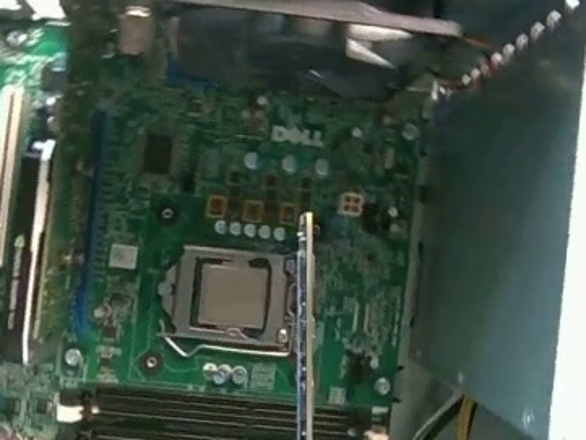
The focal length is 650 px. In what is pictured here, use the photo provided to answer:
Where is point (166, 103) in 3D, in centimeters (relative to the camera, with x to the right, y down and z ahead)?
(-6.4, -5.9, 32.6)

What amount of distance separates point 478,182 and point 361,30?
9.2 centimetres

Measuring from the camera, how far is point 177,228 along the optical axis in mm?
324

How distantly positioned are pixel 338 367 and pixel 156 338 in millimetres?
94

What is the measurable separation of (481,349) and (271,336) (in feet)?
0.359

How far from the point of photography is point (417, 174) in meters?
0.342

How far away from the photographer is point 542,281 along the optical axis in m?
0.209

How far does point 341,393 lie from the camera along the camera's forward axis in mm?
329

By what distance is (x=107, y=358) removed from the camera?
1.039ft

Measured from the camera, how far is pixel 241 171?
0.328 metres

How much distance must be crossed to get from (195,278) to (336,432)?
0.105 meters

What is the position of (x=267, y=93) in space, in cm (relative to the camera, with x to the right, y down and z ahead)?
(-1.4, -6.5, 33.1)

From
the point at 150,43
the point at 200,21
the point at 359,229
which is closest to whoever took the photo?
the point at 200,21

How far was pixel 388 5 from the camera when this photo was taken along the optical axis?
0.635ft

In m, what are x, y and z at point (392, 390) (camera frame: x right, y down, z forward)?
(0.051, 0.088, 0.332)

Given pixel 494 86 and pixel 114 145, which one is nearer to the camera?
pixel 494 86

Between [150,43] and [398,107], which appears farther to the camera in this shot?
[398,107]

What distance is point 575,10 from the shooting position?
0.209m

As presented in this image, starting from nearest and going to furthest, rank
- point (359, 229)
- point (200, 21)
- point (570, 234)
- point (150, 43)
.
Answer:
point (570, 234) → point (200, 21) → point (150, 43) → point (359, 229)

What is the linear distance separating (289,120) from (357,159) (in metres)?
0.040

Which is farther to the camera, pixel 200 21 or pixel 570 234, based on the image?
pixel 200 21

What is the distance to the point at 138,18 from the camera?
0.299m

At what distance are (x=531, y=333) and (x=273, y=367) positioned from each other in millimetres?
149
